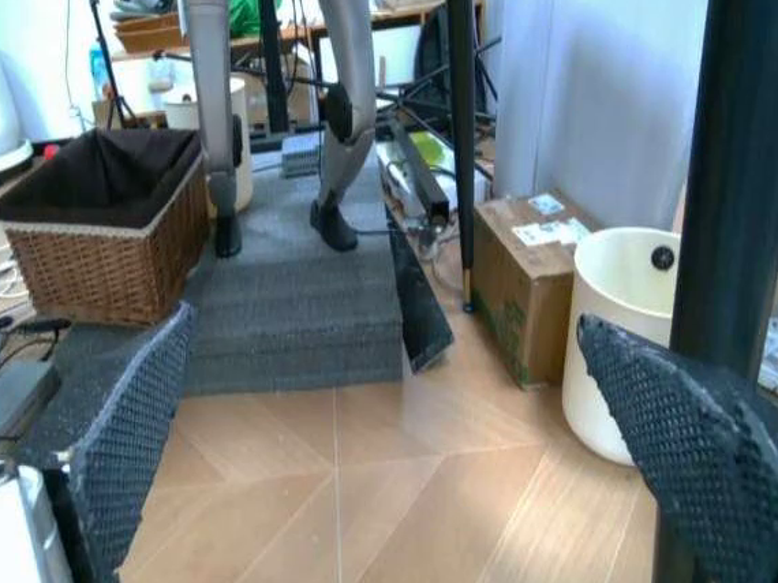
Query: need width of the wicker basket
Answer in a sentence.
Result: The real-world width of the wicker basket is close to 48.9 cm.
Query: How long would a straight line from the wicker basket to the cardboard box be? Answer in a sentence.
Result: The cardboard box lies at a distance from the wicker basket of about 83.9 cm.
